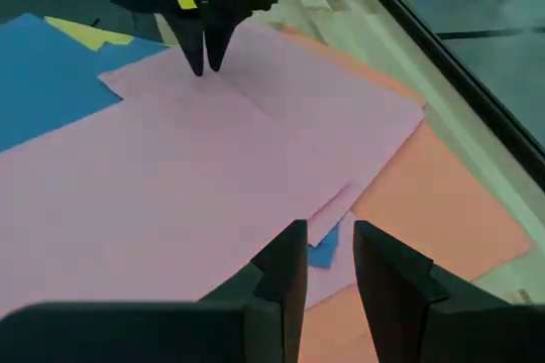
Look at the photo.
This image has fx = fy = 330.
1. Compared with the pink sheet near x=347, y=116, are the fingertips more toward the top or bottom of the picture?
bottom
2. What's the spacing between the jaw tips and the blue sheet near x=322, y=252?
0.17 meters
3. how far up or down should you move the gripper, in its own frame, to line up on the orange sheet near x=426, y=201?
down: 0.08 meters
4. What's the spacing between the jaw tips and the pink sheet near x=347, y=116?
0.29 meters
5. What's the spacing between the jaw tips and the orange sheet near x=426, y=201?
0.24 meters
